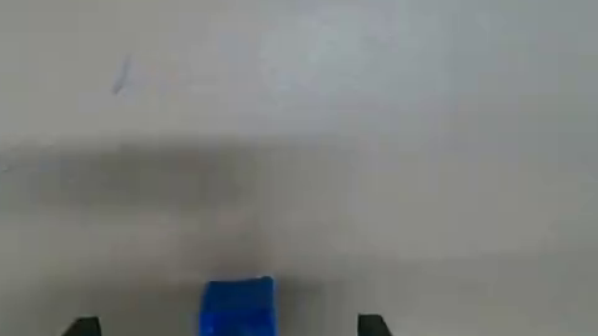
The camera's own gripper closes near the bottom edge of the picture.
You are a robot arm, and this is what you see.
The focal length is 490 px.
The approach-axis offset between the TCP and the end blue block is 34 mm.
